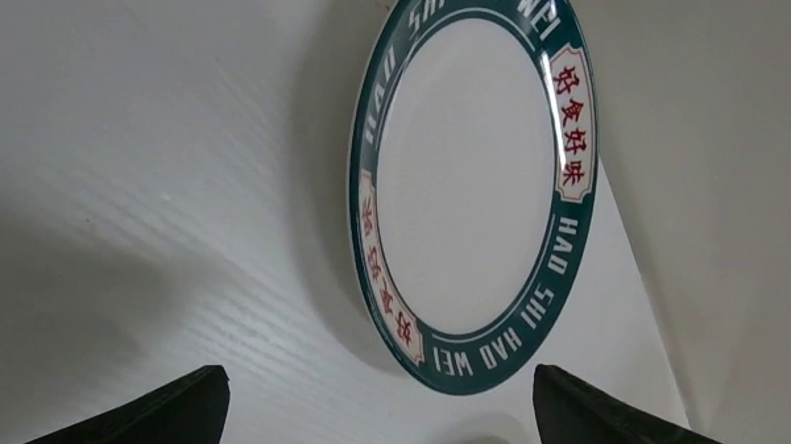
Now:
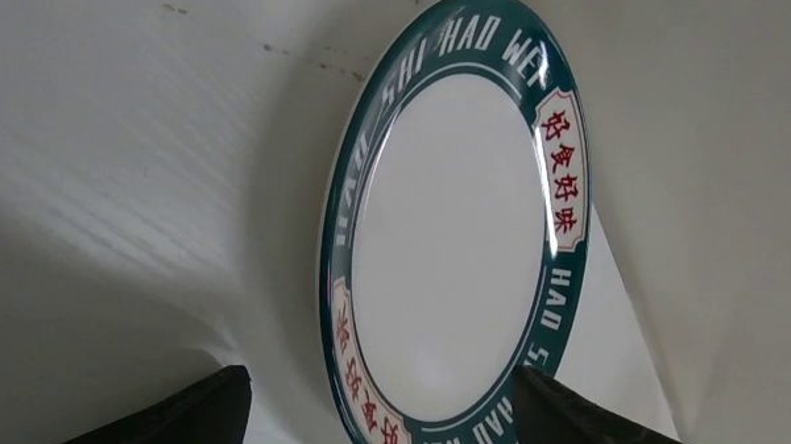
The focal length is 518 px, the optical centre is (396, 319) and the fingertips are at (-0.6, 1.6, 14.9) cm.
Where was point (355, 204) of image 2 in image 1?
[383, 112]
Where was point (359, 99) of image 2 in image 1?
[389, 16]
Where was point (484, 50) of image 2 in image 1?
out of view
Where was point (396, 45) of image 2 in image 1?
out of view
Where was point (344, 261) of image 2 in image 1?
[371, 159]
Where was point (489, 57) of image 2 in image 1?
[505, 6]
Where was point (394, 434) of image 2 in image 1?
[407, 328]
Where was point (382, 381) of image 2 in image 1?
[399, 282]
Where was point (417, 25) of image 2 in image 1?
out of view
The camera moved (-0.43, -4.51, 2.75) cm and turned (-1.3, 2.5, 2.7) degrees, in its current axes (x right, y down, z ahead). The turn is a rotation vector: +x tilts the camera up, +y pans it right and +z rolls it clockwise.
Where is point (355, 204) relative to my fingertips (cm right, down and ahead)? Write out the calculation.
Same point in image 1: (383, 112)
Lens distortion: small
Without the rotation = (383, 112) rotated by (1.3, -2.5, -2.7) degrees = (350, 99)
Parallax in y = 99 - 204 = -105 px
Pixels from centre = 99 - 319 = -220 px
Depth = (focal length * move down - pixels from centre * move ahead) / parallax = (518 * (-4.51) - (-220) * 2.75) / (-105) = (-2336.18 - (-605)) / (-105) = -1731.18 / (-105) = 16.5 cm
Right of the camera = (x - centre x) * depth / focal length = (355 - 396) * 16.5 / 518 = -1.3 cm
Down from the camera = (y - centre y) * depth / focal length = (204 - 319) * 16.5 / 518 = -3.7 cm
From the fingertips = (right, down, depth) - fingertips = (-1.3, -3.7, 16.5) - (-0.6, 1.6, 14.9) = (-0.7, -5.3, 1.6) cm
Between the fingers? no
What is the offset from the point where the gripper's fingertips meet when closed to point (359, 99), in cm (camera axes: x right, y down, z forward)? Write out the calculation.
Same point in image 1: (389, 16)
Lens distortion: small
Without the rotation = (389, 16) rotated by (1.3, -2.5, -2.7) degrees = (351, 1)
Parallax in y = 1 - 99 = -98 px
Pixels from centre = 1 - 319 = -318 px
Depth = (focal length * move down - pixels from centre * move ahead) / parallax = (518 * (-4.51) - (-318) * 2.75) / (-98) = (-2336.18 - (-874.5)) / (-98) = -1461.68 / (-98) = 14.9 cm
Right of the camera = (x - centre x) * depth / focal length = (359 - 396) * 14.9 / 518 = -1.1 cm
Down from the camera = (y - centre y) * depth / focal length = (99 - 319) * 14.9 / 518 = -6.3 cm
From the fingertips = (right, down, depth) - fingertips = (-1.1, -6.3, 14.9) - (-0.6, 1.6, 14.9) = (-0.5, -7.9, 0.0) cm
Between the fingers? no
